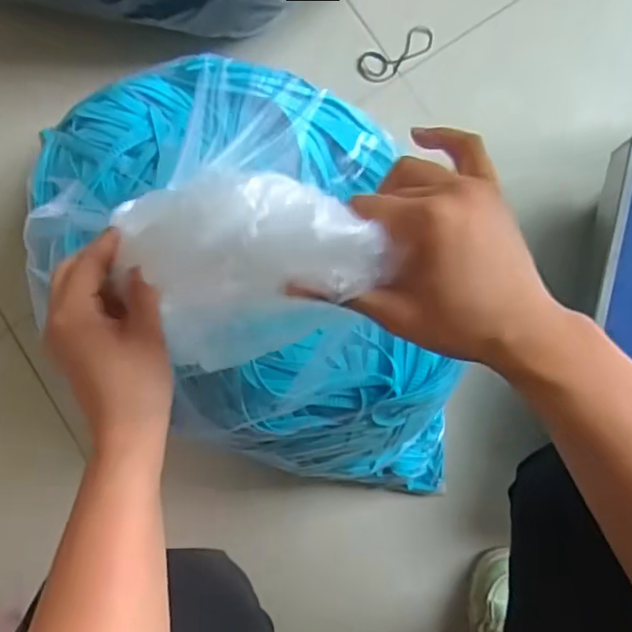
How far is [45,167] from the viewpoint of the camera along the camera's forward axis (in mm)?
631

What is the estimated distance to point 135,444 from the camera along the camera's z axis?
1.188 ft

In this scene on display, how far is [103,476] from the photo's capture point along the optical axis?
1.169ft

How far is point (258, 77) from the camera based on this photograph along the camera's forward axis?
2.077 ft

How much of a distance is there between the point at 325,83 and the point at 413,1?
16.1 centimetres

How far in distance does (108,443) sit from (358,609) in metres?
0.528

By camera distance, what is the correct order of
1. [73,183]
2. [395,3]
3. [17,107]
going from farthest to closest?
[17,107] → [395,3] → [73,183]

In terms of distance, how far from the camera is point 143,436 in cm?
36.5

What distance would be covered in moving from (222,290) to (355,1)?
64.2cm

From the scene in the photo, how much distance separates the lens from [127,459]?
36.0 centimetres

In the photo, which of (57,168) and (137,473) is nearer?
(137,473)

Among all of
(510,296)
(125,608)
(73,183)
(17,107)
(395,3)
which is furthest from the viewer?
(17,107)

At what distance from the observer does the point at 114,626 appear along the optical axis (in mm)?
336

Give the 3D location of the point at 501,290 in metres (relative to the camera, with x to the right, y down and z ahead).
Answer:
(0.085, -0.012, 0.283)

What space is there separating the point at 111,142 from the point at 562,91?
56.8 cm

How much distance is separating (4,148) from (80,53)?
0.686 ft

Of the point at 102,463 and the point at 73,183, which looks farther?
the point at 73,183

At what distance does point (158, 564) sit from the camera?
369 mm

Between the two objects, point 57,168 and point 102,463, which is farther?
point 57,168

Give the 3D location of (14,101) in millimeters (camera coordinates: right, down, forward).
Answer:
(-457, -325, 932)

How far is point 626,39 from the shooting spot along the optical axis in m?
0.831

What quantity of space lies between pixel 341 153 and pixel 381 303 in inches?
13.51

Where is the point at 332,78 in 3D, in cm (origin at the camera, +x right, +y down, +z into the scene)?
(2.2, -31.4, 81.0)
